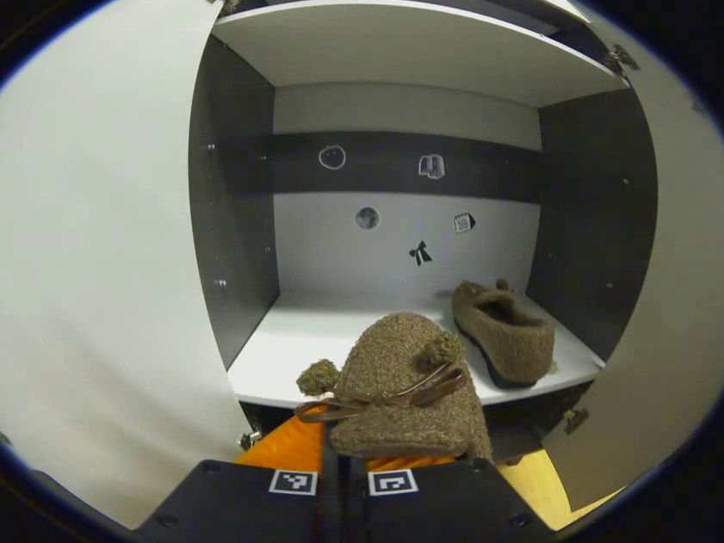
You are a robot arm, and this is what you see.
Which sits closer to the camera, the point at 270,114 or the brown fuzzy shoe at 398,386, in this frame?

brown fuzzy shoe at 398,386

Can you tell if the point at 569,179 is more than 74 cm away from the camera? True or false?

False

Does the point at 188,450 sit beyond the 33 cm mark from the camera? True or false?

False

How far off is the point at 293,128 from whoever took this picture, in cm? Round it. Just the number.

39

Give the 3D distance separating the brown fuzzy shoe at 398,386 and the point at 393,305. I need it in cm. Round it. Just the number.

35

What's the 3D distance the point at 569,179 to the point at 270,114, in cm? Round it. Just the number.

51

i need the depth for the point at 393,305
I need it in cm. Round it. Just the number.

47

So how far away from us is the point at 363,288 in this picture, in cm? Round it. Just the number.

49

